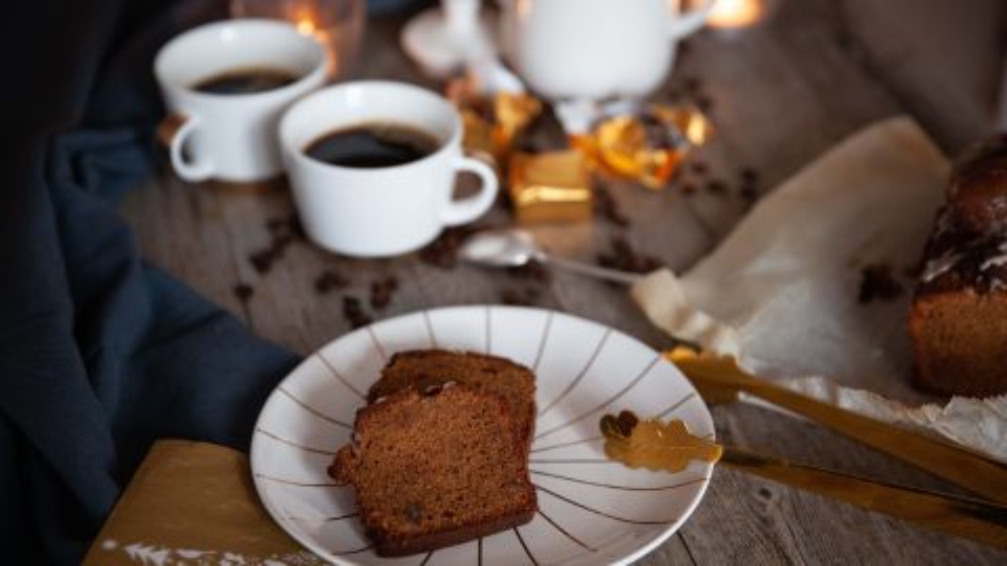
Q: Please tell me whether the gold candy wrapper located at (645, 143) or the slice of cake located at (437, 468) is farther from the camera.
(1) the slice of cake (2) the gold candy wrapper
A: 2
Q: How wide is the white coffee cup located at (380, 189), for grasping purposes?
(1) 5.3 cm (2) 3.1 cm (3) 15.4 cm (4) 9.0 cm
A: 4
Q: What's the grasp width for the slice of cake located at (437, 468)?
(1) 17.9 cm (2) 8.2 cm (3) 12.1 cm
A: 2
